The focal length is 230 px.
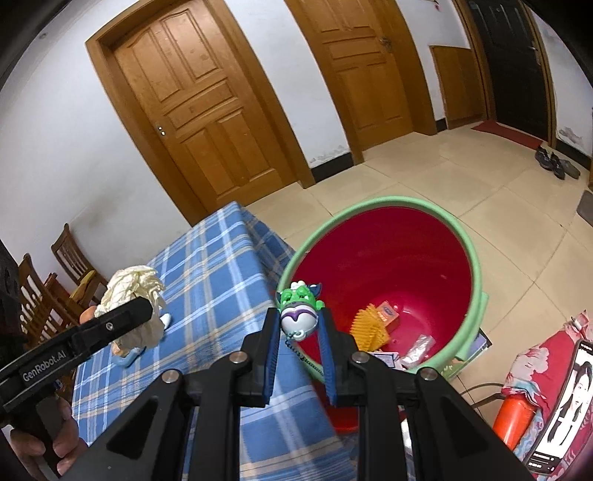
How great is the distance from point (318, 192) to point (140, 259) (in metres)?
1.547

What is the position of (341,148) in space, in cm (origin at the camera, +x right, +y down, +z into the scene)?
(33.2, -82.7, 155.9)

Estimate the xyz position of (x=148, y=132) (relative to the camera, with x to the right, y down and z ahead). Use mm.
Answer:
(-1054, -889, 1176)

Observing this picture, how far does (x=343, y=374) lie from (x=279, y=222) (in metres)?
1.444

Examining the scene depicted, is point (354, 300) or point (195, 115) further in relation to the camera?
point (195, 115)

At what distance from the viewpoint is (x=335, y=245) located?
0.342 metres

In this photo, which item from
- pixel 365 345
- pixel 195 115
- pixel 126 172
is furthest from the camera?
pixel 195 115

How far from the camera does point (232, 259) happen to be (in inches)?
12.54

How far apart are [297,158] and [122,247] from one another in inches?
61.54

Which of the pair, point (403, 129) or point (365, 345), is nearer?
point (365, 345)

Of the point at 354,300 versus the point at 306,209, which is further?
the point at 306,209

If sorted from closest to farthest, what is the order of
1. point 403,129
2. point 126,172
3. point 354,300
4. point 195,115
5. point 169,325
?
point 169,325 < point 354,300 < point 126,172 < point 195,115 < point 403,129

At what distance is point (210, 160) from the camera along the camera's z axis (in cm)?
156.2

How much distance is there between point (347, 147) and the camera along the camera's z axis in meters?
1.563

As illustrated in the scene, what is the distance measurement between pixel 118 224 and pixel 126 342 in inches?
70.48

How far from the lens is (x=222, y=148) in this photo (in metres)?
1.533

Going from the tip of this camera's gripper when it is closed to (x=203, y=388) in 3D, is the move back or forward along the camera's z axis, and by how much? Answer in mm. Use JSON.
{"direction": "back", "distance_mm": 69}

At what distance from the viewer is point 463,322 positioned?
0.524ft

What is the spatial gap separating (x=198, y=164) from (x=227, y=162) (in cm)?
23.0

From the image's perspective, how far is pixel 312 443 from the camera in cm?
12.3

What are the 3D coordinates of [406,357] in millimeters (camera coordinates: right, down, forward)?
(195, 180, 346)

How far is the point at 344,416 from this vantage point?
0.217m

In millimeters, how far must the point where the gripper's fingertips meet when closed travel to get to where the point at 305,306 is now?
14

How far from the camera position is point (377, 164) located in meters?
1.548

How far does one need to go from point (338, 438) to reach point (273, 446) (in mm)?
50

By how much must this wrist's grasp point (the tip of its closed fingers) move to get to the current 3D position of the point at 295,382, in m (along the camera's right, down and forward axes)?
(-0.002, 0.064, 0.035)

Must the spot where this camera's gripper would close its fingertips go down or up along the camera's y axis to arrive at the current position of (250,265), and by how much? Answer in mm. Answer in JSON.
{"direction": "up", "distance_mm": 26}
